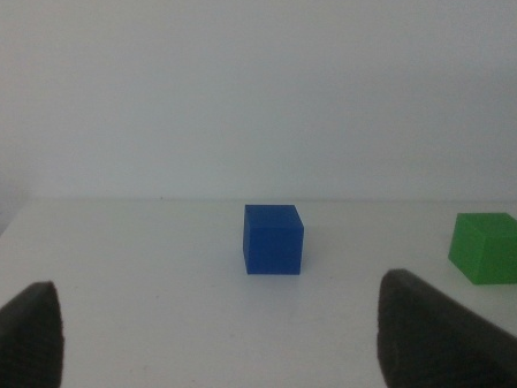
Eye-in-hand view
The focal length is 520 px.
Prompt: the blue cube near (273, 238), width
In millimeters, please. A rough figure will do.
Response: 56

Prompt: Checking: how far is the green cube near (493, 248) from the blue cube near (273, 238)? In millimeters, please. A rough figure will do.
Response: 196

